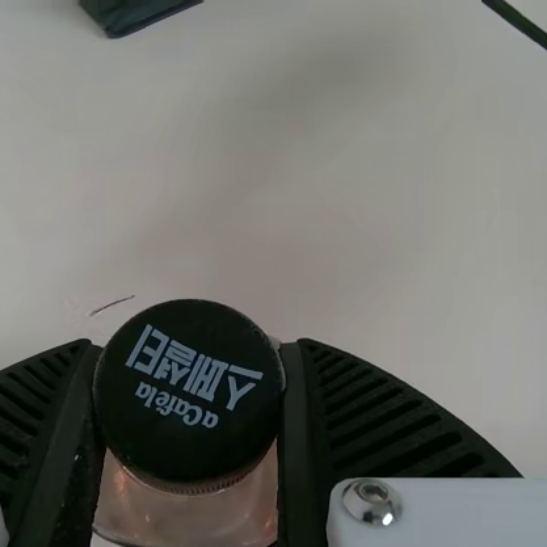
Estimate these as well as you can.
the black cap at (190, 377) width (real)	0.04 meters
